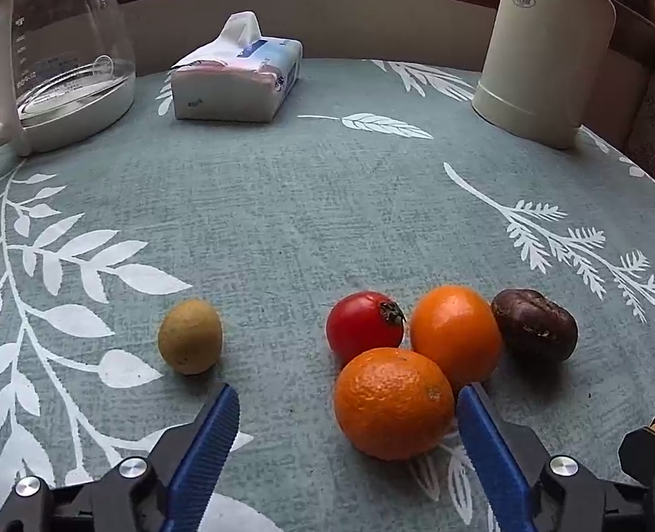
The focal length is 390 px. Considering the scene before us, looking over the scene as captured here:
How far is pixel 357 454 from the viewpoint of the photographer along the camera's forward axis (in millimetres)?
127

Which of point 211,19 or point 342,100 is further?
point 211,19

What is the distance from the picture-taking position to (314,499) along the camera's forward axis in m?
0.11

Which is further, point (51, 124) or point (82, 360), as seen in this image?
point (51, 124)

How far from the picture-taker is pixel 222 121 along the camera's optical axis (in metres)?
0.31

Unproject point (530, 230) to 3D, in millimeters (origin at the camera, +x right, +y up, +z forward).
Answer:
(128, 24, 224)

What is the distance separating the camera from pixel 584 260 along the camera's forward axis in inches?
8.22

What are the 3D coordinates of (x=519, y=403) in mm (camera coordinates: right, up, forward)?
(80, -57, 142)

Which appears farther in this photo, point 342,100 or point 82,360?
point 342,100

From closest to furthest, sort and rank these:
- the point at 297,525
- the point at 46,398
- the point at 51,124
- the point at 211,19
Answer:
the point at 297,525 < the point at 46,398 < the point at 51,124 < the point at 211,19

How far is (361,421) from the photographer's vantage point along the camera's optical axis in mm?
110

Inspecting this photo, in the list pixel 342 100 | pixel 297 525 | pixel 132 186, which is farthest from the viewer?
pixel 342 100

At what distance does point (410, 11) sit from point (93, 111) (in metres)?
0.47

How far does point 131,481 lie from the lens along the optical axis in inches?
2.51

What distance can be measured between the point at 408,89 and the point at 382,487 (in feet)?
1.31

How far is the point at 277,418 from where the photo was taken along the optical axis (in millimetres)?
135

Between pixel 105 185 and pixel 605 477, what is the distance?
0.32m

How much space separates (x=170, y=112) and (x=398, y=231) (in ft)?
0.82

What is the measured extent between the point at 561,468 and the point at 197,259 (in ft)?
0.58

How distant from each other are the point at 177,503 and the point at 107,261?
0.16 m

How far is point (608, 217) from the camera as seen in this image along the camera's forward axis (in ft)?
0.84

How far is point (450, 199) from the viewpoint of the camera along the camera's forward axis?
239mm

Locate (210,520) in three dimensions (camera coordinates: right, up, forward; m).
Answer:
(-0.040, -0.083, 0.105)
